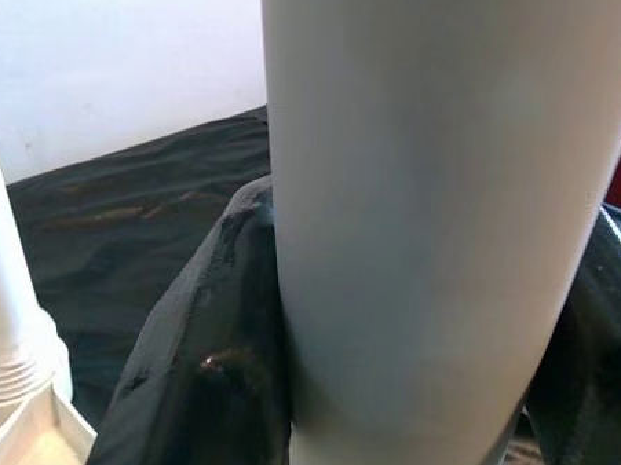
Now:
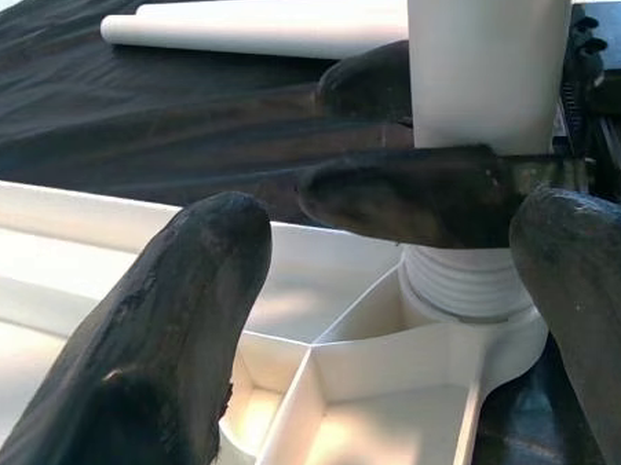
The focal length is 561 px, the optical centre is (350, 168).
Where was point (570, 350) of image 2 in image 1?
on the gripper
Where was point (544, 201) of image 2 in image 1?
on the gripper
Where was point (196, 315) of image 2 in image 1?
on the gripper
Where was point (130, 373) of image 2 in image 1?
on the gripper
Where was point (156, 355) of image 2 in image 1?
on the gripper
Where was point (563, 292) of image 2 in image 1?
on the gripper
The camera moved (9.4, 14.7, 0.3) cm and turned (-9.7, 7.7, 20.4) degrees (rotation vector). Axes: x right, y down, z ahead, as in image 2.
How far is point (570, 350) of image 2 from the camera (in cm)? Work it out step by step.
Match in image 1: it moves with the camera, so can't triangulate
Estimated depth ~ 8.3 cm
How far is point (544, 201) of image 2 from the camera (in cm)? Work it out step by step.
Match in image 1: it moves with the camera, so can't triangulate
Estimated depth ~ 9.4 cm
